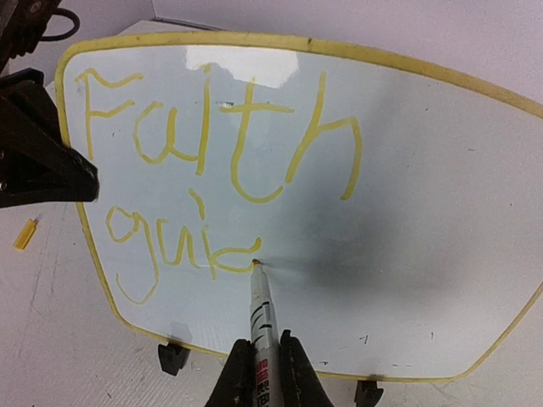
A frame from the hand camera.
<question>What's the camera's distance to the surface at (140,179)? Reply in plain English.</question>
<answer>Relative to the camera, the surface at (140,179) sits at a depth of 142 mm.</answer>
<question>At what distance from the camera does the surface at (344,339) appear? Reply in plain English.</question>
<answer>The surface at (344,339) appears at a camera distance of 177 mm.</answer>
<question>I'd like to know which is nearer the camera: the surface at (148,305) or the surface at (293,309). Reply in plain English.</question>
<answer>Checking the surface at (148,305) against the surface at (293,309), the one with less depth is the surface at (293,309).</answer>
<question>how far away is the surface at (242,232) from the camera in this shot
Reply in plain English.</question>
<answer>The distance from the camera to the surface at (242,232) comes out to 147 mm.</answer>
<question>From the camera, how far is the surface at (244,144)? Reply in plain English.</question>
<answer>The distance from the camera to the surface at (244,144) is 123 mm.</answer>
